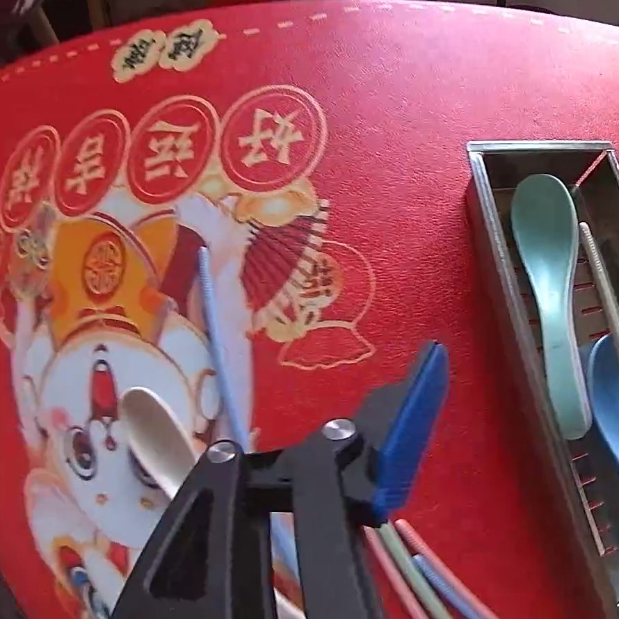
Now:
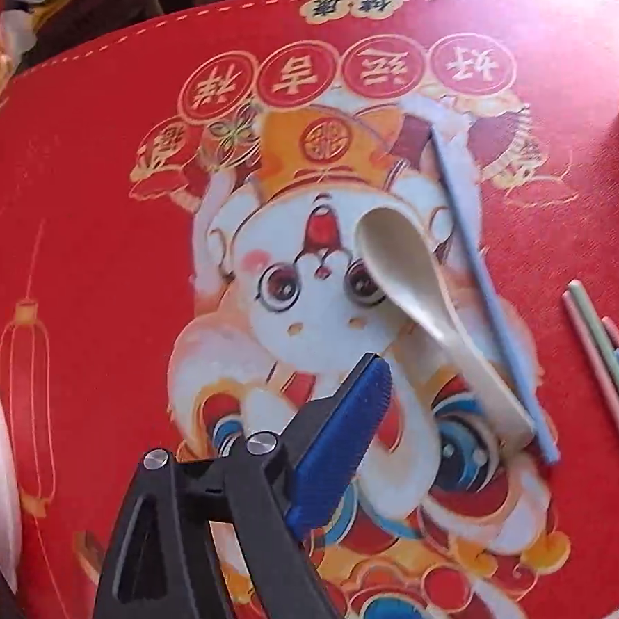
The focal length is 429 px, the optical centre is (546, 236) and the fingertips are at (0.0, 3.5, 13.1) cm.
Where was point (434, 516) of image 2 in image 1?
out of view
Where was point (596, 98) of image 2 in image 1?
[429, 182]
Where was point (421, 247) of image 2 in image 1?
[178, 437]
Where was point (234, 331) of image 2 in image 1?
[59, 491]
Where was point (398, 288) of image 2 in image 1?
[166, 479]
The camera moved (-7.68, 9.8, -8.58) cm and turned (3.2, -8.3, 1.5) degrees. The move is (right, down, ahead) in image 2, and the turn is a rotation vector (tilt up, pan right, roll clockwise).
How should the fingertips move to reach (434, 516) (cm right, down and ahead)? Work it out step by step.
In image 1: out of view, so can't triangulate
Depth by eye ~ 17.5 cm
Right of the camera ~ -5.6 cm
Down from the camera ~ 13.9 cm
From the fingertips = (right, down, depth) - fingertips = (-5.6, 13.9, 17.5) - (0.0, 3.5, 13.1) = (-5.6, 10.4, 4.4) cm
Would closing now pinch that exact spot? no
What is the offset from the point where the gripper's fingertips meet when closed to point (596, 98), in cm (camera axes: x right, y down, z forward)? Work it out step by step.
In image 1: (429, 182)
Lens distortion: small
Corrected for the turn = (429, 182) rotated by (-3.2, 8.3, -1.5) degrees = (493, 210)
Parallax in y = 210 - 98 = 112 px
Pixels from centre = 210 - 236 = -26 px
Depth = (focal length * move down - pixels from centre * move ahead) / parallax = (429 * 9.8 - (-26) * (-8.58)) / 112 = (4204.2 - 223.08) / 112 = 3981.12 / 112 = 35.5 cm
Right of the camera ~ 4.3 cm
Down from the camera ~ -11.9 cm
From the fingertips = (right, down, depth) - fingertips = (4.3, -11.9, 35.5) - (0.0, 3.5, 13.1) = (4.3, -15.4, 22.4) cm
Would closing now pinch that exact spot? no
